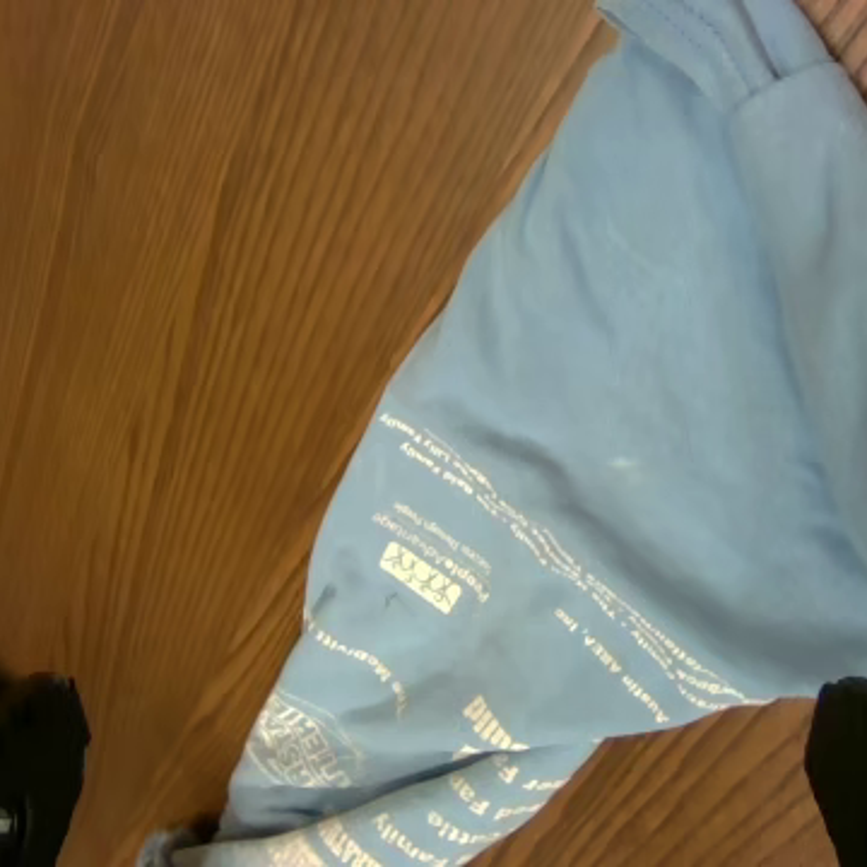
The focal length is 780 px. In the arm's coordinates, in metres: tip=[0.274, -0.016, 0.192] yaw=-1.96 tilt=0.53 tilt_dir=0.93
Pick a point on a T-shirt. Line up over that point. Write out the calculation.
T-shirt: at (692, 434)
Going straight down, the gripper lands at: (746, 381)
Offset right in the image ≈ -0.016 m
Offset up in the image ≈ -0.022 m
Image right, in the arm's axes = (cos(yaw), sin(yaw)) = (cos(-1.96), sin(-1.96)) = (-0.379, -0.925)
Image up, in the arm's axes = (-sin(yaw), cos(yaw)) = (0.925, -0.379)
Move = offset right × image right + offset up × image up = -0.016 × (-0.379, -0.925) + (-0.022) × (0.925, -0.379) = (-0.014, 0.023) m
New position = tip + move = (0.274, -0.016) + (-0.014, 0.023) = (0.260, 0.007) m
Distance to move = √((-0.014)² + 0.023²) = 0.027 m
Lined up before the move (within 0.02 m)? 0.027 ≥ 0.02, so no
